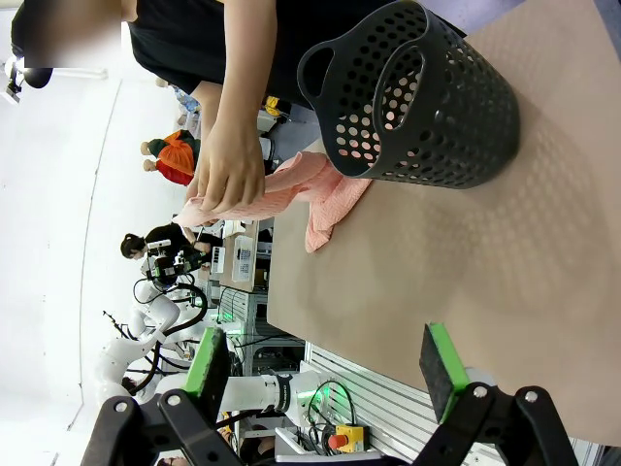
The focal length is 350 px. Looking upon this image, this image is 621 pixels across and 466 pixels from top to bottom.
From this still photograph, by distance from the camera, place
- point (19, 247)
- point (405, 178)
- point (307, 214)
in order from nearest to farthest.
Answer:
1. point (405, 178)
2. point (307, 214)
3. point (19, 247)

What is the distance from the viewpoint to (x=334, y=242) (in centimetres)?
86.7

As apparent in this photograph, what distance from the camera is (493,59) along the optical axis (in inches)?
17.67

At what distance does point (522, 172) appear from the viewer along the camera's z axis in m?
0.403

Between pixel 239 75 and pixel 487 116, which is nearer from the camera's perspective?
pixel 487 116

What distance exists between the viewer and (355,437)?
821 mm

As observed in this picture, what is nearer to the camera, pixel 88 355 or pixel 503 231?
pixel 503 231

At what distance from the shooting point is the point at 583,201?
1.041 feet

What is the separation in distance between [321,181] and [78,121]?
4.475 meters

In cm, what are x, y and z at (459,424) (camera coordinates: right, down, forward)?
(4.3, 5.5, 8.6)

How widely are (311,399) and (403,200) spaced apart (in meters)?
0.754

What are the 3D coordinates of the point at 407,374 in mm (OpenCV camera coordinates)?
(164, 235, 559)

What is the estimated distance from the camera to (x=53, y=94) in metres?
3.522

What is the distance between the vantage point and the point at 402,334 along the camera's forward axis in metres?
0.592

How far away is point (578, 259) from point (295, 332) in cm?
82.7

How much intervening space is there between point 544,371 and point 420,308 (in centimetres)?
25.0

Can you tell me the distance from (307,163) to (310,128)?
2815 millimetres

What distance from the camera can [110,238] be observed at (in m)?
3.959

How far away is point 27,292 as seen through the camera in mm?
3399

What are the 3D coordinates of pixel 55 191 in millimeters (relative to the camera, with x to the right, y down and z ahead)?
(-3268, -591, 3609)

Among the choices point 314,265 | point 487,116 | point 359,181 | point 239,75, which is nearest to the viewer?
point 487,116

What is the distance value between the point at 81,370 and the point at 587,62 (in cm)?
517.1

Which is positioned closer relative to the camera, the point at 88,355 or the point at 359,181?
the point at 359,181
